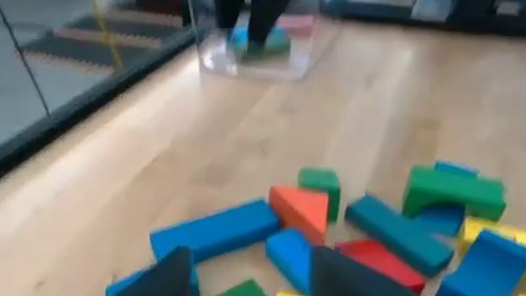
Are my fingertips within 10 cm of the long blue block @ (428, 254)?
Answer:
Nope.
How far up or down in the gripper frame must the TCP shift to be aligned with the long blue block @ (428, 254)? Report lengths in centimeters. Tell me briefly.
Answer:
The gripper should go 6.1 cm down.
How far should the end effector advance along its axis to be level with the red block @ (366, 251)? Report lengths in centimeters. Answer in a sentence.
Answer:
The approach depth from the fingertips to the red block @ (366, 251) is about 13.5 cm.
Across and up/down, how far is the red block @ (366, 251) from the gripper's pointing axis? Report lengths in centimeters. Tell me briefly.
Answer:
It's 9.1 cm right and 6.3 cm down.
